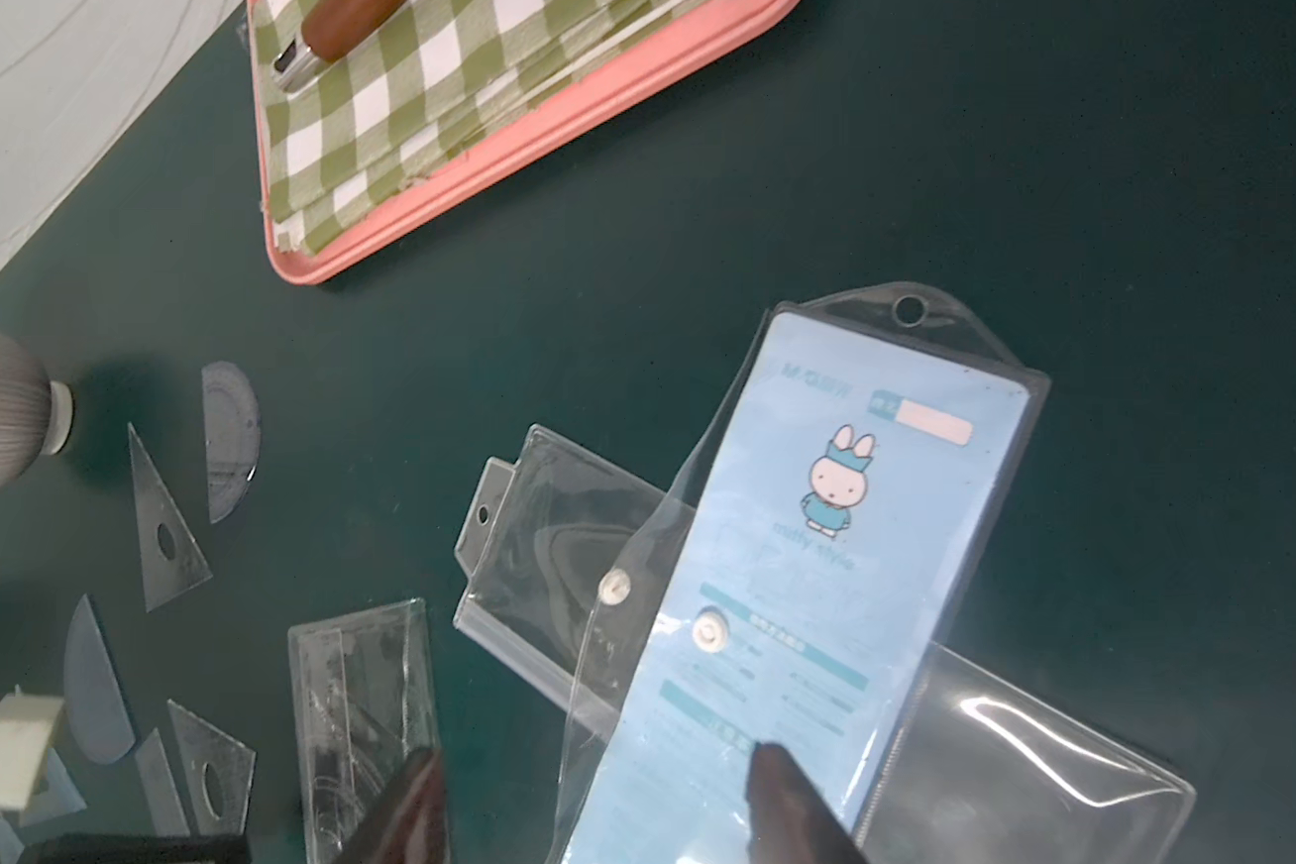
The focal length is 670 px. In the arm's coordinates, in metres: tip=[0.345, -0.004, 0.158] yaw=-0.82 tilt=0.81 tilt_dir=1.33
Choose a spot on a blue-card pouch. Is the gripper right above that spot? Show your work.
Blue-card pouch: pixel (796, 610)
Going straight down, the gripper lands at: (807, 654)
Gap right in the picture ≈ -0.003 m
Gap up in the picture ≈ 0.012 m
Picture right, in the arm's axes = (cos(yaw), sin(yaw)) = (cos(-0.82), sin(-0.82)) = (0.682, -0.731)
Picture up, in the arm's axes = (-sin(yaw), cos(yaw)) = (0.731, 0.682)
Move = gap right × picture right + gap up × picture up = -0.003 × (0.682, -0.731) + 0.012 × (0.731, 0.682) = (0.007, 0.010) m
Target = tip + move = (0.345, -0.004) + (0.007, 0.010) = (0.352, 0.006) m
Distance to move = √(0.007² + 0.010²) = 0.012 m
Lined up (within 0.02 m)? 0.012 < 0.02, so yes
